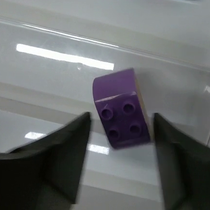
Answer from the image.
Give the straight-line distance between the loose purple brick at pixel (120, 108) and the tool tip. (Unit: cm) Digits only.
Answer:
1.9
